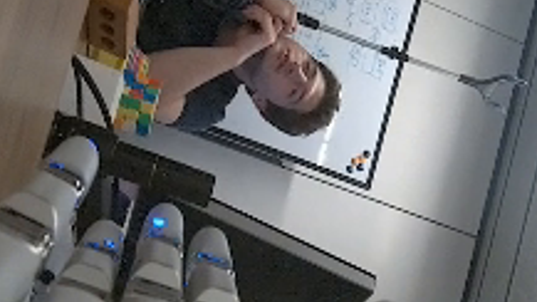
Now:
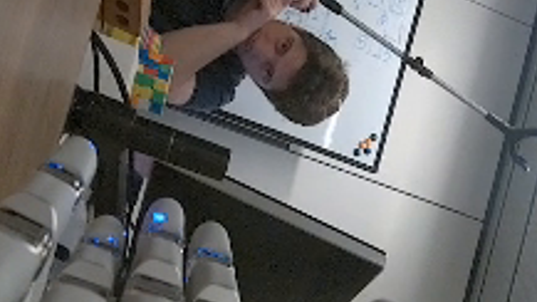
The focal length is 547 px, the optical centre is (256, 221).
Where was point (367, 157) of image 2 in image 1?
[360, 174]
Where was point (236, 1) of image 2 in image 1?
[226, 24]
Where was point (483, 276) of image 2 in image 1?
[477, 292]
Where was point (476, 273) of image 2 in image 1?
[470, 289]
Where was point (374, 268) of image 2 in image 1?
[365, 292]
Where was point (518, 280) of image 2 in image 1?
[512, 297]
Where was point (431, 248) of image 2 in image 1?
[425, 265]
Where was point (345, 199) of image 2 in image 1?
[339, 216]
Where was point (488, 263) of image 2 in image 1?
[482, 279]
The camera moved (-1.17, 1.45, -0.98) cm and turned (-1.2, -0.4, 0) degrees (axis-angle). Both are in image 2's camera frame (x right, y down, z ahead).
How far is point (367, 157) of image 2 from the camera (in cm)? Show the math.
Match in image 1: (360, 174)
Lens distortion: small
With the camera's turn undone = (360, 174) rotated by (1.2, 0.4, 0) degrees = (364, 162)
Disparity in y = 162 - 157 = 5 px, too small to triangulate
Depth by eye ~ 214.4 cm
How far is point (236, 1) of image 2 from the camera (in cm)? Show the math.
Match in image 1: (226, 24)
Lens distortion: small, but non-square pixels can throw off triangulation
Depth by eye ~ 130.7 cm
